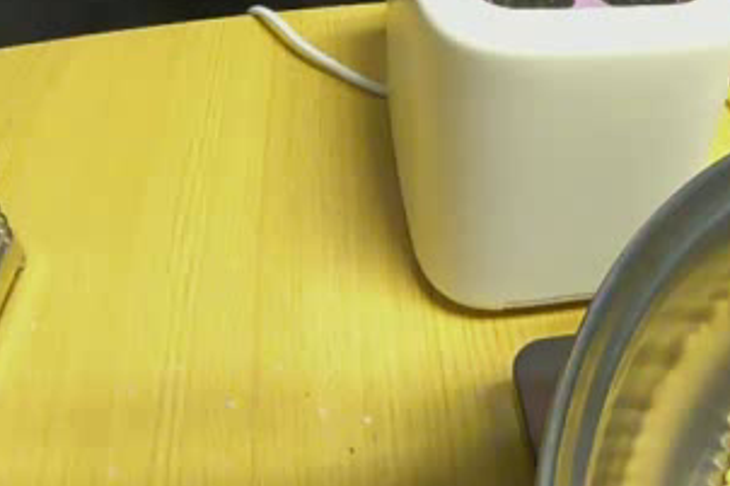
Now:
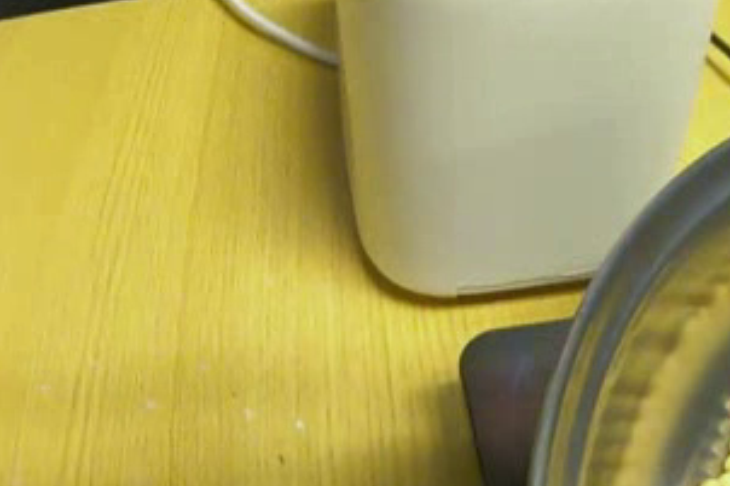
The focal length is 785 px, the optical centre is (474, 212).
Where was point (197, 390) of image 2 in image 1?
[272, 391]
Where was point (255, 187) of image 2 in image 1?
[315, 207]
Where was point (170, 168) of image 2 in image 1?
[235, 189]
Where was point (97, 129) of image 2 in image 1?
[162, 151]
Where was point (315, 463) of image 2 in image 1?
[384, 457]
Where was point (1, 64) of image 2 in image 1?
[60, 84]
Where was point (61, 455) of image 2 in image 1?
[148, 450]
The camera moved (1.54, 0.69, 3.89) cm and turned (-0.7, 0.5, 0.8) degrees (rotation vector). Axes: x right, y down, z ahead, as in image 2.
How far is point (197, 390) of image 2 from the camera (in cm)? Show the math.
Same point in image 1: (272, 391)
Lens distortion: too large to triangulate
Depth ≈ 25.2 cm
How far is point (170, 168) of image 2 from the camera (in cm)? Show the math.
Same point in image 1: (235, 189)
Lens distortion: too large to triangulate
Depth ≈ 33.6 cm
